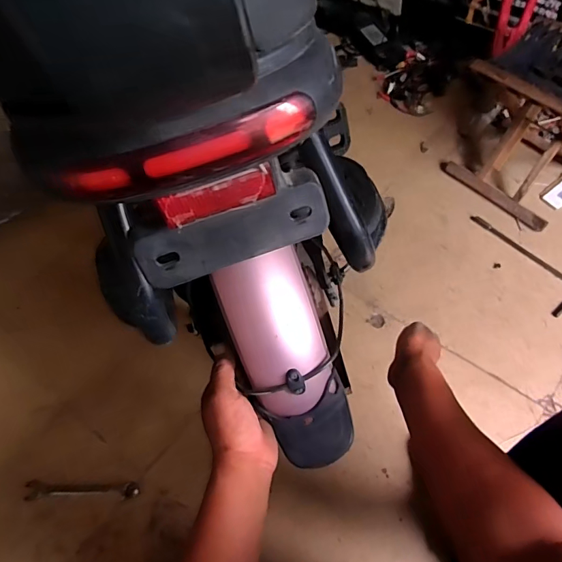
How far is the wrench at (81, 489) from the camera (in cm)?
85.6
